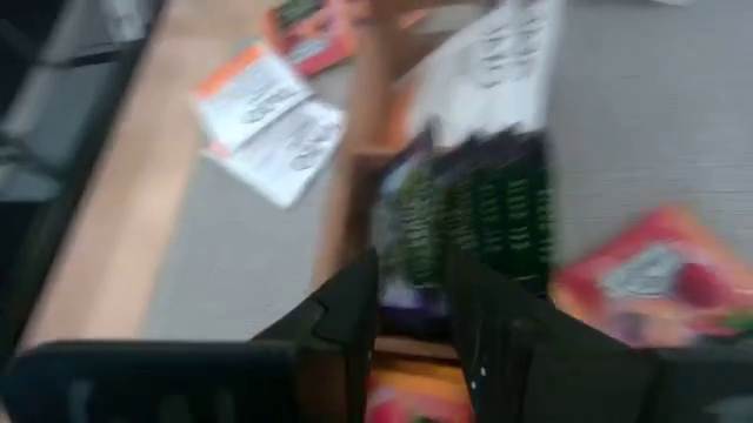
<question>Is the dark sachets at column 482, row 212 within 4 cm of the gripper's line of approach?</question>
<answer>yes</answer>
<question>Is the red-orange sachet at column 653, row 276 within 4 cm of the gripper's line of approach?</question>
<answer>no</answer>
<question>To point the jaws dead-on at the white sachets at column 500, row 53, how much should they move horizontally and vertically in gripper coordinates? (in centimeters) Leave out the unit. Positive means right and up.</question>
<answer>(4, 6)</answer>
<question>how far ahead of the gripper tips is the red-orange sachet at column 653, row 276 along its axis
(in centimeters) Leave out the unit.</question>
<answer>4</answer>
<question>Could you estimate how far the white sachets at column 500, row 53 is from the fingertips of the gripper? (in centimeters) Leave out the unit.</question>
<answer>10</answer>
